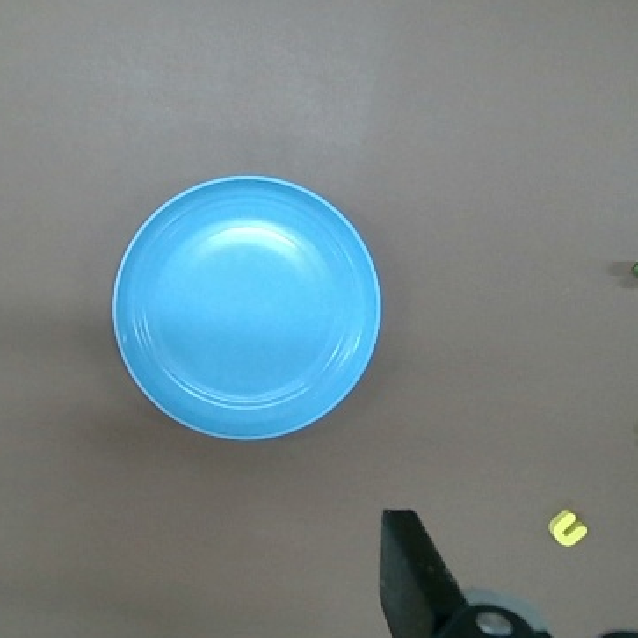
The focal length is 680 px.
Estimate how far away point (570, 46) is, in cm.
50.7
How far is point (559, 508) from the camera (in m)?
0.545
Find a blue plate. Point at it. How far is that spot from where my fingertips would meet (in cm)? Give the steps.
Where the fingertips would meet: pixel (182, 525), depth ≈ 16.4 cm
Blue plate: pixel (245, 287), depth ≈ 51.8 cm
Ahead = object depth - fingertip depth = 51.8 - 16.4 = 35.4 cm
Right of the fingertips ≈ 2.5 cm
Down from the fingertips ≈ -4.7 cm
Total distance = √(ahead² + right² + down²) = √(35.4² + 2.5² + (-4.7)²) = 35.8 cm
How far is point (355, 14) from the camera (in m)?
0.503
